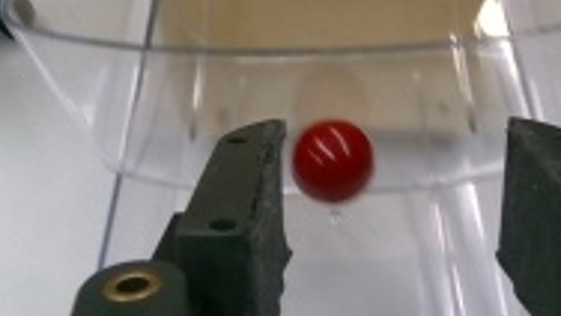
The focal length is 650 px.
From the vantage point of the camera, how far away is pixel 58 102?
0.33 meters

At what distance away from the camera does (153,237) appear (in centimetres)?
26.0

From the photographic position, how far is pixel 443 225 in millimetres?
249

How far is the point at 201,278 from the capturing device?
0.248 ft

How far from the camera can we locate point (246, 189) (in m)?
0.09

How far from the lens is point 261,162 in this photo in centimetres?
9.4

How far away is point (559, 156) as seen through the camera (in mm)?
85

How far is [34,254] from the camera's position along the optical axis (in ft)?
0.85
